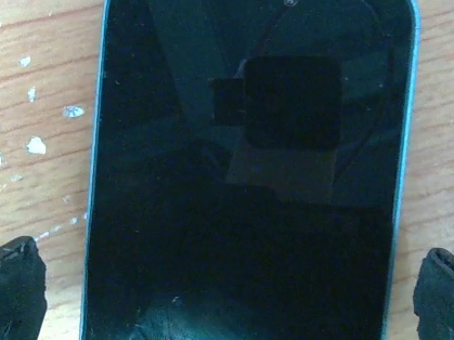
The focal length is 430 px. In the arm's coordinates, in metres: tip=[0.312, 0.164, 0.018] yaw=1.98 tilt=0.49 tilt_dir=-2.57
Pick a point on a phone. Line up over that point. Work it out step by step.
Phone: pixel (256, 81)
Spot straight below the gripper: (234, 254)
Error right in the picture ≈ 0.006 m
Error up in the picture ≈ 0.041 m
Picture right, in the arm's axes = (cos(yaw), sin(yaw)) = (cos(1.98), sin(1.98)) = (-0.398, 0.917)
Picture up, in the arm's axes = (-sin(yaw), cos(yaw)) = (-0.917, -0.398)
Move = error right × picture right + error up × picture up = 0.006 × (-0.398, 0.917) + 0.041 × (-0.917, -0.398) = (-0.040, -0.011) m
Target = tip + move = (0.312, 0.164) + (-0.040, -0.011) = (0.272, 0.153) m
Distance to move = √((-0.040)² + (-0.011)²) = 0.041 m
Already lined up (within 0.02 m)? 0.041 ≥ 0.02, so no
